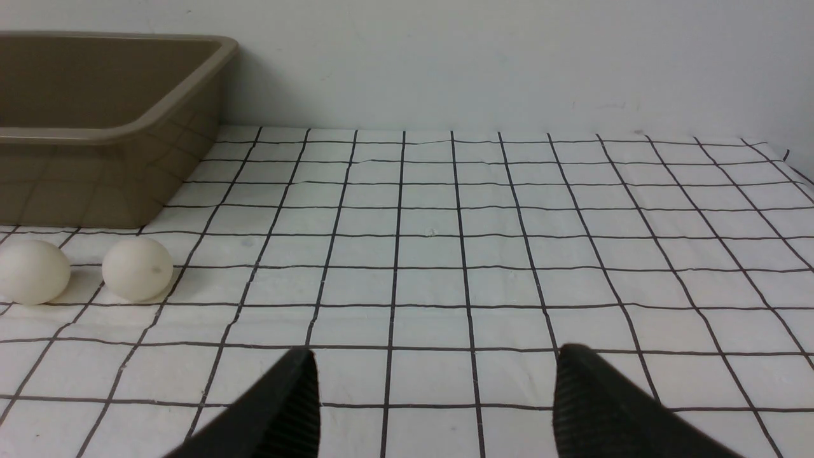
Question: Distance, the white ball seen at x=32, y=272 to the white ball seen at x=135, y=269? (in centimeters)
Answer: 5.8 centimetres.

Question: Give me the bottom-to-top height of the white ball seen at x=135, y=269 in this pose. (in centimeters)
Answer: 3.2 centimetres.

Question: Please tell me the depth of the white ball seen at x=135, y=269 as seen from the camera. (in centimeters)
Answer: 35.5 centimetres.

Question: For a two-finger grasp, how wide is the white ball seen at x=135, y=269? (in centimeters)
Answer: 4.0 centimetres.

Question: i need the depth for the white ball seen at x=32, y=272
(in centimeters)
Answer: 34.6 centimetres.

